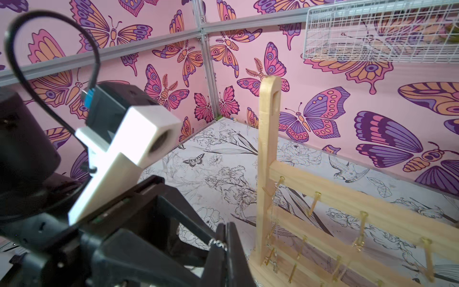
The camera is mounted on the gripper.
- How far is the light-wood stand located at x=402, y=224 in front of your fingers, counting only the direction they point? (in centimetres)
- 3.3 cm
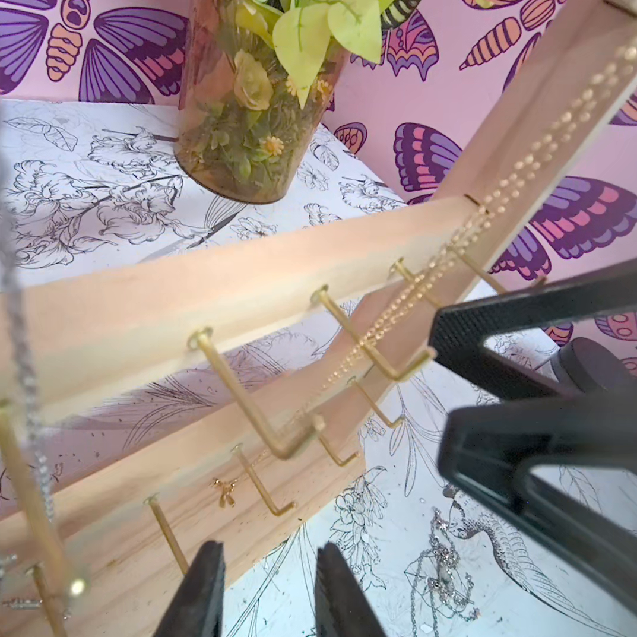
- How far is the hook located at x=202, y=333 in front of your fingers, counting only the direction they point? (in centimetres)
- 2.6 cm
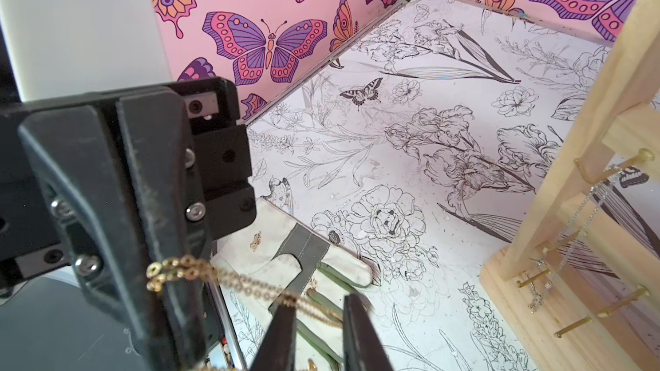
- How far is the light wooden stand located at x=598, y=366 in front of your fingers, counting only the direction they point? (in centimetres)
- 10.2 cm
